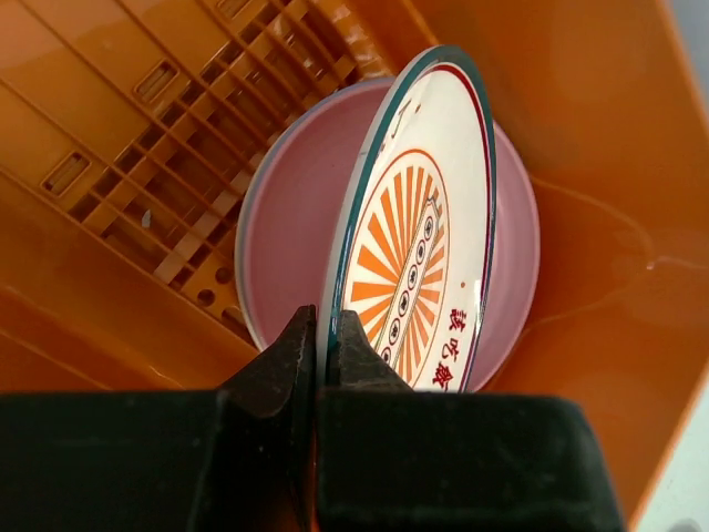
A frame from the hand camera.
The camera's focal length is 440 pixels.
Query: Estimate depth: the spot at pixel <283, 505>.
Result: 6.7 cm
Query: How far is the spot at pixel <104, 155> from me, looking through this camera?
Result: 21.2 cm
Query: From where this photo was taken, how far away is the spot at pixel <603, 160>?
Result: 24.4 cm
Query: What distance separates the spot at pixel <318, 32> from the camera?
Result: 25.3 cm
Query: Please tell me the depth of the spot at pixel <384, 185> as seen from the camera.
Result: 15.0 cm
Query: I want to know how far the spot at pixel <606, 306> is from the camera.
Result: 27.5 cm
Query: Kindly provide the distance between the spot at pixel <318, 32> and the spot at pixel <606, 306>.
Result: 24.5 cm
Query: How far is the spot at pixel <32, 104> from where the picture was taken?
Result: 19.7 cm
